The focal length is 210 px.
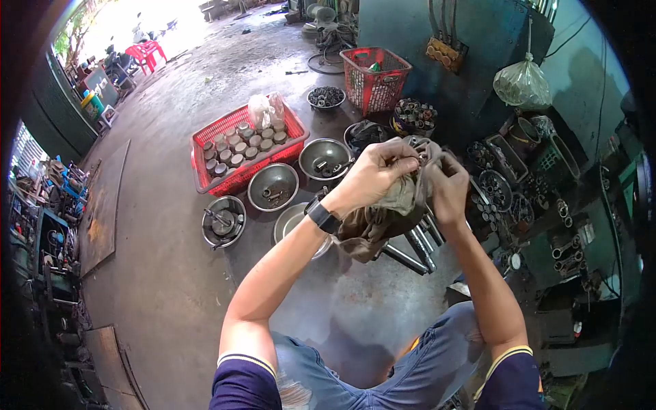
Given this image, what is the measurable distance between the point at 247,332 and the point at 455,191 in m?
0.343

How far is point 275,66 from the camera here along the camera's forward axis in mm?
1215

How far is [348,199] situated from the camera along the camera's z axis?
0.259m

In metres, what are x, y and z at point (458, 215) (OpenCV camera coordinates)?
(0.176, 0.012, 0.249)

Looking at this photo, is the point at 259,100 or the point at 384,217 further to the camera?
the point at 259,100

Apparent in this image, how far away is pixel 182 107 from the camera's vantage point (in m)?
1.095

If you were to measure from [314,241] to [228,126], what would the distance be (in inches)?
33.21

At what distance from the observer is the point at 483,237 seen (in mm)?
656

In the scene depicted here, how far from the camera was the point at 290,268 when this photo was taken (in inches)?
10.67

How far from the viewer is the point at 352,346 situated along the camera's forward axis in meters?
0.553

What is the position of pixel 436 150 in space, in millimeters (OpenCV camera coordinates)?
(146, -77, 253)

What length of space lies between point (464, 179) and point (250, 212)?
69.3cm

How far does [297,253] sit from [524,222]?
876mm

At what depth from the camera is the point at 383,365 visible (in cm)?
51.7

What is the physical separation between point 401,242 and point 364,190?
50.1cm

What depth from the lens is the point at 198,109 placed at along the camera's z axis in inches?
41.85

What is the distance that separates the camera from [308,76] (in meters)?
1.137

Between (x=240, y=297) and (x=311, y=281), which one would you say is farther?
(x=311, y=281)

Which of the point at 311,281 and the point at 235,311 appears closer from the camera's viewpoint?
the point at 235,311

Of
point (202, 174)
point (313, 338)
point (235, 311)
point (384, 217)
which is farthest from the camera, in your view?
point (202, 174)

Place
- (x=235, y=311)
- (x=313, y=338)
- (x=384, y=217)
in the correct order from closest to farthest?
(x=235, y=311) → (x=384, y=217) → (x=313, y=338)

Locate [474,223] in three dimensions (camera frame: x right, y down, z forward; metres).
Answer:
(0.561, 0.066, 0.675)

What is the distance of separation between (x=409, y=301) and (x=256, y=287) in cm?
55.4
